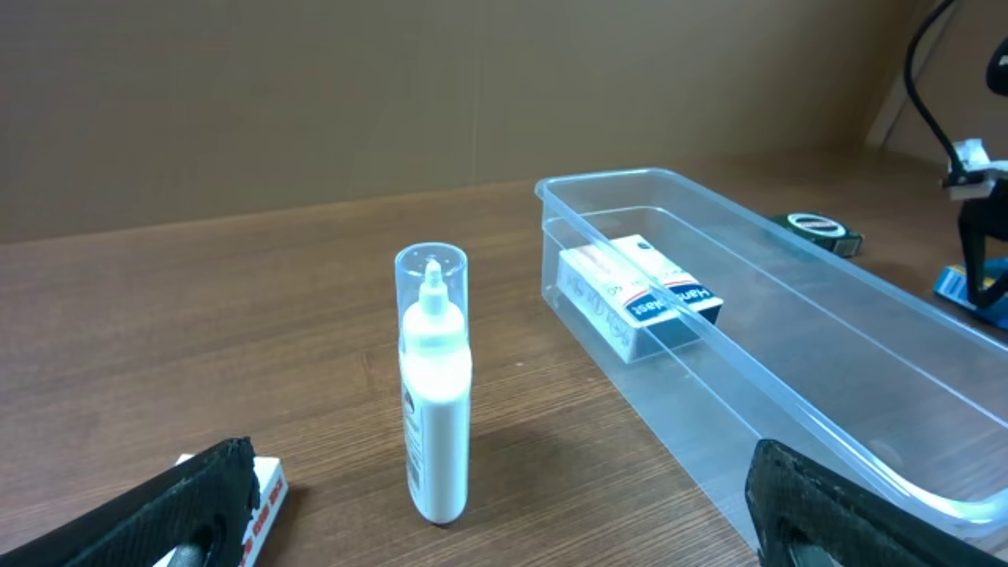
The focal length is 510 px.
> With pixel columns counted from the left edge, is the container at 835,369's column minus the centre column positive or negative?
Positive.
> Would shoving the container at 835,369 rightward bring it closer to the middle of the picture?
No.
